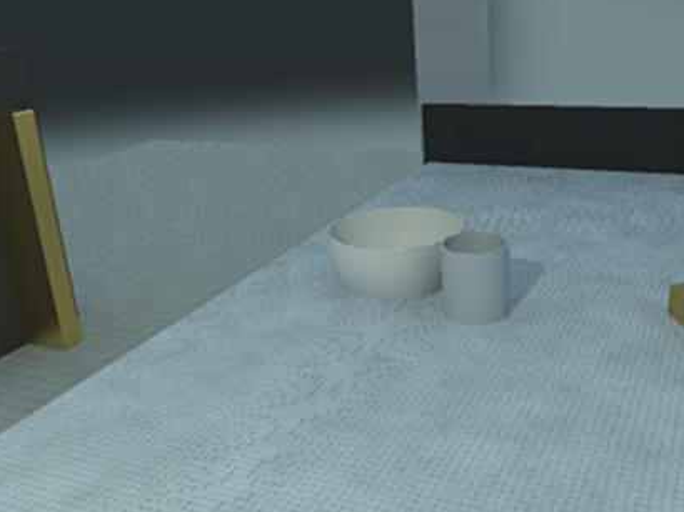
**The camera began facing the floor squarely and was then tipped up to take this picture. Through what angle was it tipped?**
around 70 degrees

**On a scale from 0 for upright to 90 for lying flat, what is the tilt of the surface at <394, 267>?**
around 9 degrees

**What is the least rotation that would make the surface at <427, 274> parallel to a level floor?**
around 74 degrees

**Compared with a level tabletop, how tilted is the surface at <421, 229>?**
around 78 degrees

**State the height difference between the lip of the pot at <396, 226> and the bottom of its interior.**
around 8 cm

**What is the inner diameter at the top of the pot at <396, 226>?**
around 18 cm

